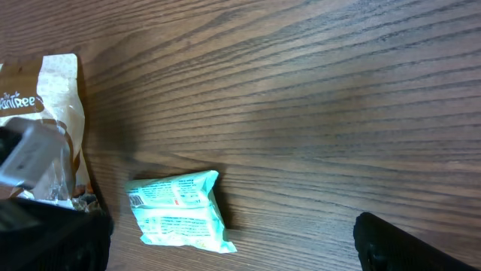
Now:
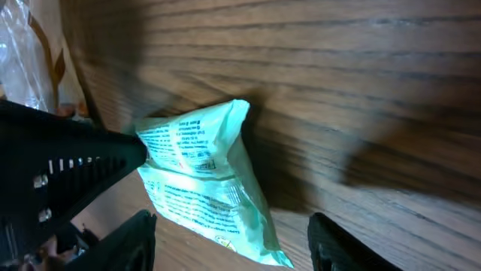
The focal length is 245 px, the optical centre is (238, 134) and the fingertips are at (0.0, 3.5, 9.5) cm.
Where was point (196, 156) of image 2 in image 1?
[189, 197]
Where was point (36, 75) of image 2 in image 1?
[62, 169]
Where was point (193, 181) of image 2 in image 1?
[184, 210]
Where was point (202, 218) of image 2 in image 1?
[187, 232]
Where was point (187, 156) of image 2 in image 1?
[184, 197]
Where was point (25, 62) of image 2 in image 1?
[55, 162]
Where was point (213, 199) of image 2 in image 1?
[196, 219]
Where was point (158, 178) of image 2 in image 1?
[155, 213]
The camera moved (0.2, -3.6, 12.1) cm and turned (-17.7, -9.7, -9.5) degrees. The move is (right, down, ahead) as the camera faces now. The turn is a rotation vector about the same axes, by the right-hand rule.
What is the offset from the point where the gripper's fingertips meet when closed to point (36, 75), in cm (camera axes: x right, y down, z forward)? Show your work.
In image 1: (62, 169)
Lens distortion: small
Without the rotation = (62, 169) rotated by (17.7, 9.7, 9.5) degrees = (119, 69)
Shift in x = 119 - 36 = 83 px
Pixels from centre = 119 - 238 = -119 px
Depth = (focal length * move right - pixels from centre * move ahead) / shift = (245 * 0.2 - (-119) * 12.1) / 83 = (49 - (-1439.9)) / 83 = 1488.9 / 83 = 17.9 cm
Right of the camera: about -15.0 cm
Down from the camera: about -4.4 cm
From the fingertips = (right, down, depth) - fingertips = (-15.0, -4.4, 17.9) - (0.0, 3.5, 9.5) = (-15.0, -7.9, 8.4) cm
If I closed now, would that point be between the fingertips? no
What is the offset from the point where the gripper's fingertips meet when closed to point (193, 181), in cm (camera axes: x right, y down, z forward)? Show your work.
In image 1: (184, 210)
Lens distortion: small
Without the rotation = (184, 210) rotated by (17.7, 9.7, 9.5) degrees = (223, 125)
Shift in y = 125 - 181 = -56 px
Pixels from centre = 125 - 134 = -9 px
Depth = (focal length * move down - pixels from centre * move ahead) / shift = (245 * (-3.6) - (-9) * 12.1) / (-56) = (-882 - (-108.9)) / (-56) = -773.1 / (-56) = 13.8 cm
Right of the camera = (x - centre x) * depth / focal length = (193 - 238) * 13.8 / 245 = -2.5 cm
Down from the camera = (y - centre y) * depth / focal length = (181 - 134) * 13.8 / 245 = 2.6 cm
From the fingertips = (right, down, depth) - fingertips = (-2.5, 2.6, 13.8) - (0.0, 3.5, 9.5) = (-2.5, -0.9, 4.3) cm
If I closed now, would that point be between the fingertips? no
